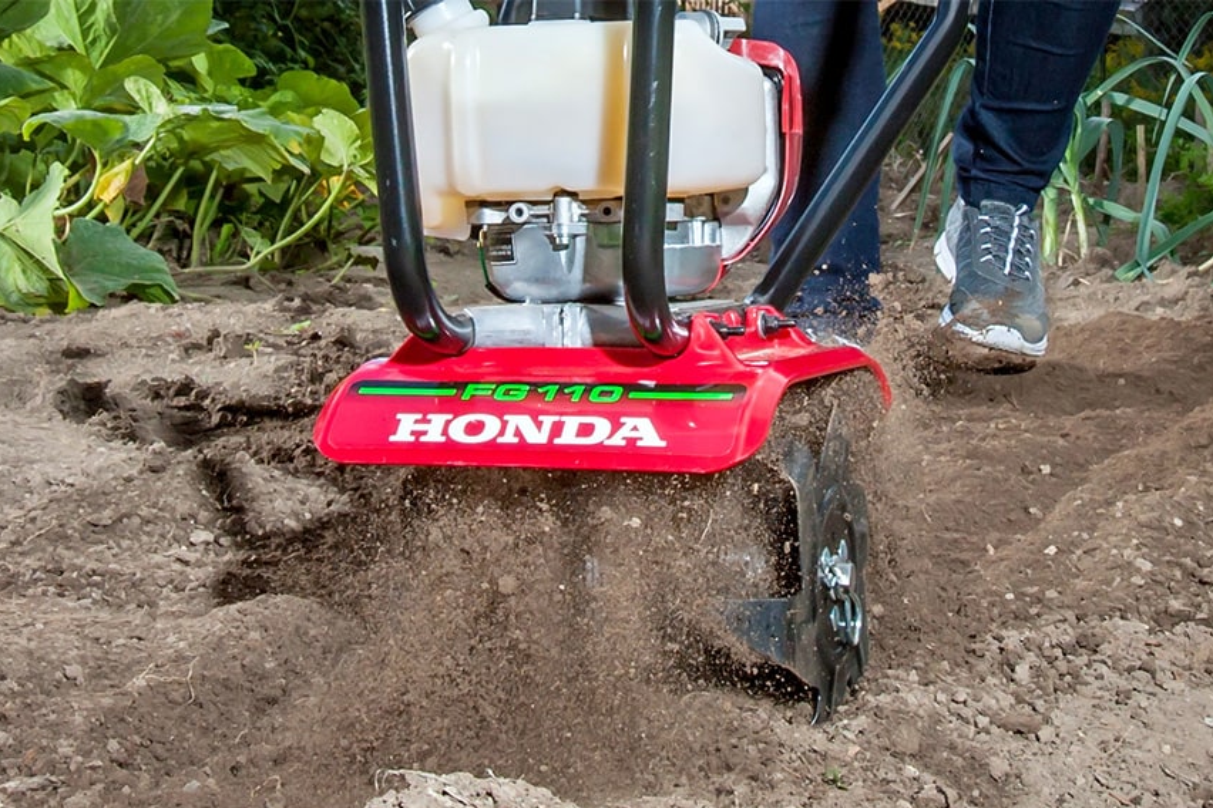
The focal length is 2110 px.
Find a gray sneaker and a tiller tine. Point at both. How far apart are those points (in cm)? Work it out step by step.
Gray sneaker: at (998, 280), depth ≈ 170.9 cm
Tiller tine: at (820, 578), depth ≈ 126.3 cm
Offset across the image ≈ 27.3 cm
Depth offset = 170.9 - 126.3 = 44.6 cm
Total distance = √(offset across the image² + depth offset²) = √(27.3² + 44.6²) = 52.3 cm
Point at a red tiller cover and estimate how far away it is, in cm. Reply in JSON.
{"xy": [580, 403], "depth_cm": 121.6}
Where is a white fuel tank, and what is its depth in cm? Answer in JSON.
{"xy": [568, 117], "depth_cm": 121.8}
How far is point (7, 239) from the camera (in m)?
2.045
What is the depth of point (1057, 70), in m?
1.668
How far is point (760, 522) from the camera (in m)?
1.254
